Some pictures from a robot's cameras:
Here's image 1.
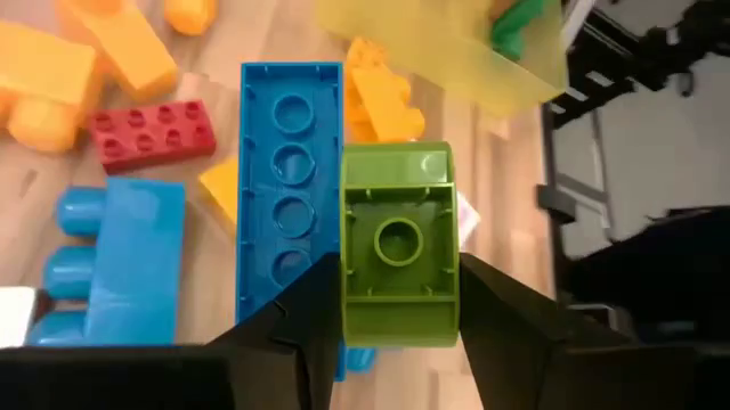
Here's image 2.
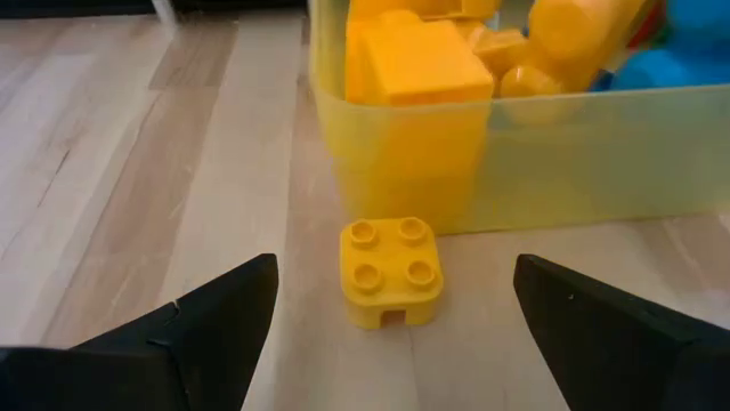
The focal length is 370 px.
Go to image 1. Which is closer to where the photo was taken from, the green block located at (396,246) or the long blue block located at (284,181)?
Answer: the green block
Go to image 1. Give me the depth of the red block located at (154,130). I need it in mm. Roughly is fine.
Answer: 222 mm
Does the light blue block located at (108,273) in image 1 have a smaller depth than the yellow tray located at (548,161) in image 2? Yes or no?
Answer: no
